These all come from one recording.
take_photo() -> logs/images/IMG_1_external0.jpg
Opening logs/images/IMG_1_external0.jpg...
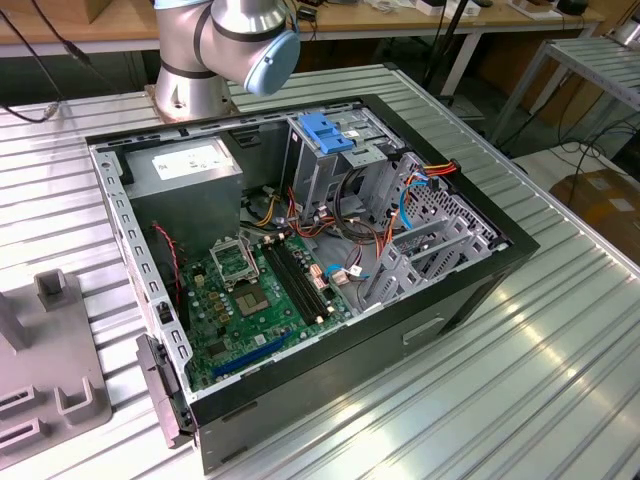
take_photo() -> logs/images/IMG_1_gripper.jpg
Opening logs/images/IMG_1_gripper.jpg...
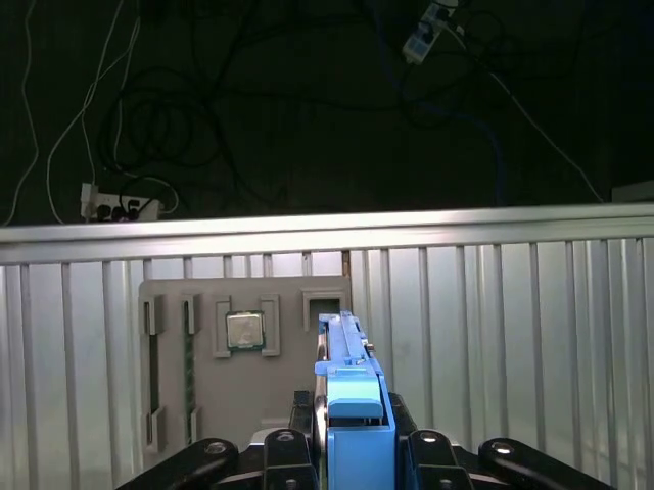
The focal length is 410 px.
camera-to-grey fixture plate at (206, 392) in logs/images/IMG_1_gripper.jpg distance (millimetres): 392
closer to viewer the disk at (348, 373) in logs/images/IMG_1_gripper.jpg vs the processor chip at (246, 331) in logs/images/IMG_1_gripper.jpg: disk
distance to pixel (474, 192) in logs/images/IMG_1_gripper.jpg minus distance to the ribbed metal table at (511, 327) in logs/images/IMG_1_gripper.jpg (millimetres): 850
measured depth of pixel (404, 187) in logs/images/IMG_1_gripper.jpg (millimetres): 1257
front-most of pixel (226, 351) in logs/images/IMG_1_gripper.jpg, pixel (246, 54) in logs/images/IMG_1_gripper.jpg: pixel (226, 351) in logs/images/IMG_1_gripper.jpg
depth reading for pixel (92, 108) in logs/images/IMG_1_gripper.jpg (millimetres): 1206
